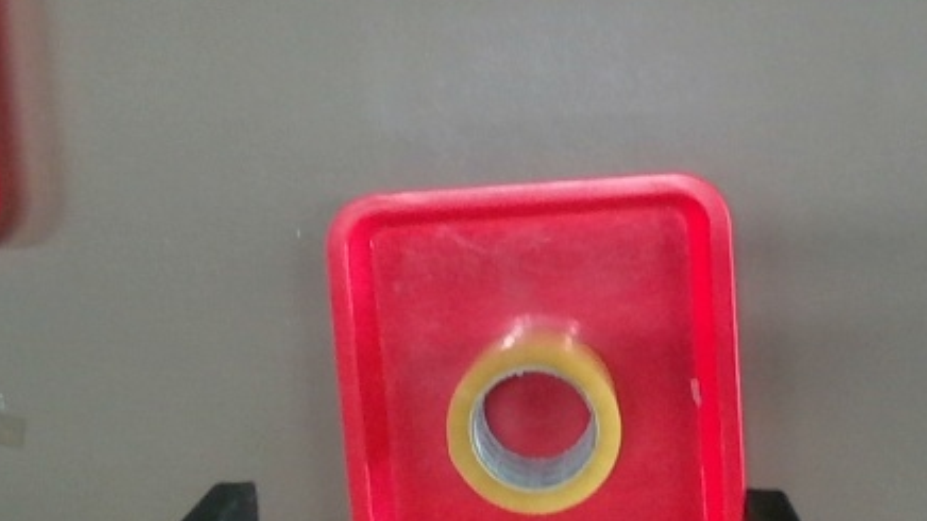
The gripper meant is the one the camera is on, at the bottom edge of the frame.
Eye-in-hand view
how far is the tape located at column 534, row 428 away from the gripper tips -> About 426 mm.
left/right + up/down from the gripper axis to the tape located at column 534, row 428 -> Left: 5 mm / down: 142 mm.
